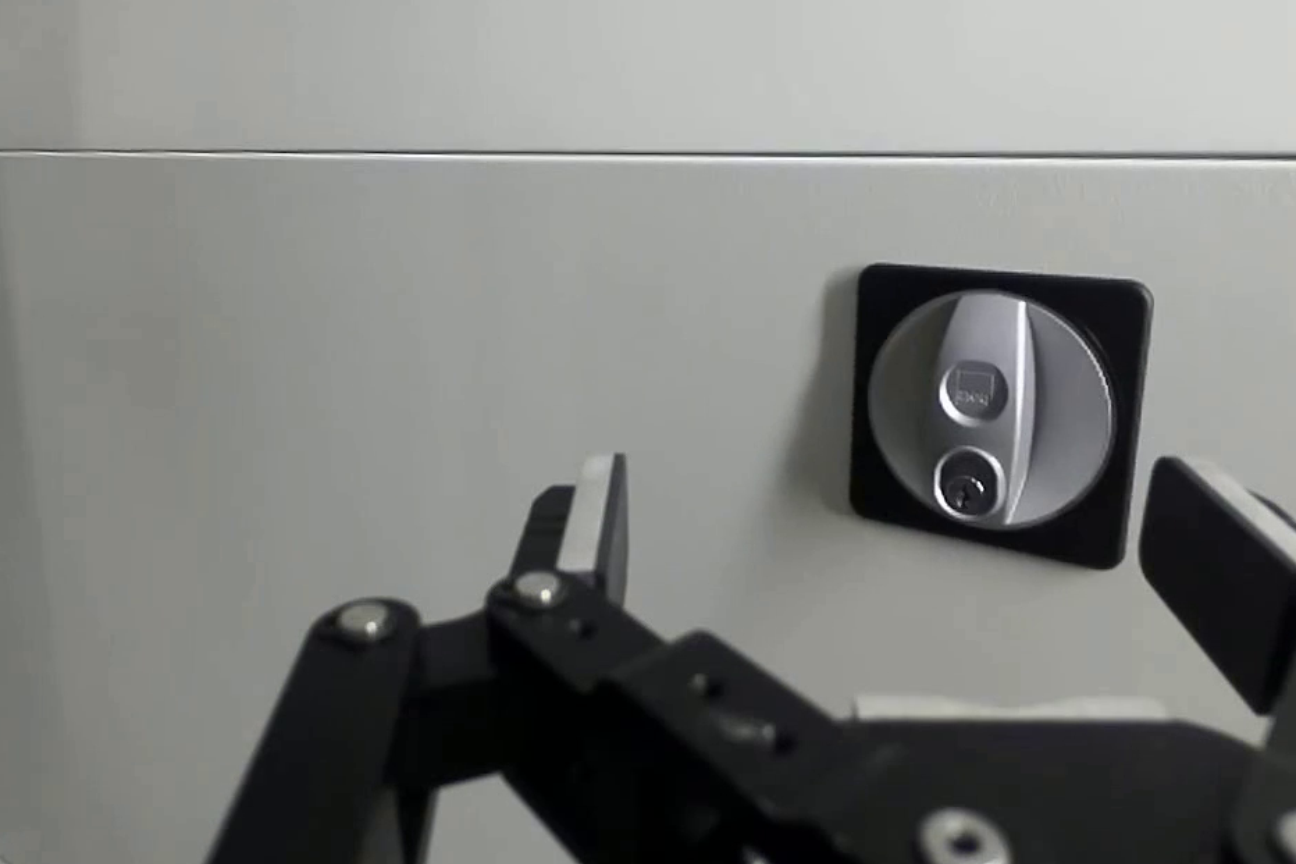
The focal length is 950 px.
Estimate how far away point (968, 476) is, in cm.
29.0
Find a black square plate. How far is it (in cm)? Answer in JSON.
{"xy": [1099, 534], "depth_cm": 28.7}
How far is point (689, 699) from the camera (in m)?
0.088
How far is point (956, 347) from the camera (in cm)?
28.9
